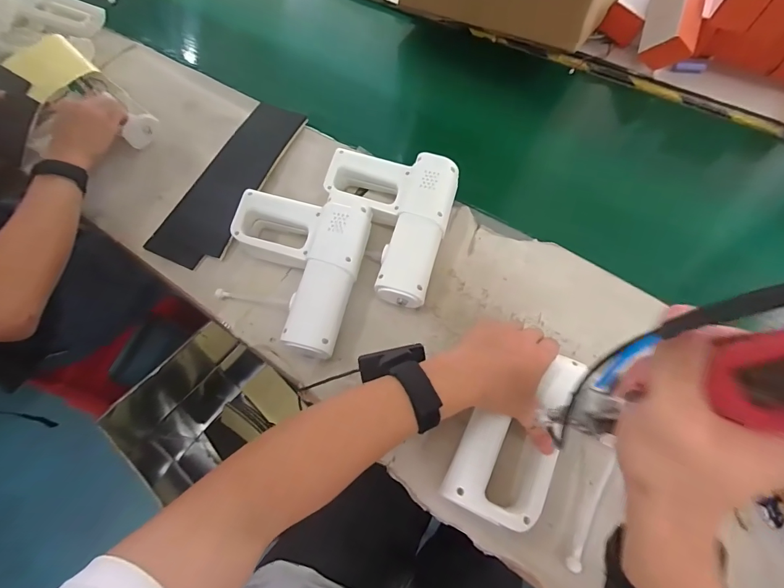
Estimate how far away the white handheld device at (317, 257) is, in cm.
51.1
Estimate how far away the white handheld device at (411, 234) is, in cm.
53.1
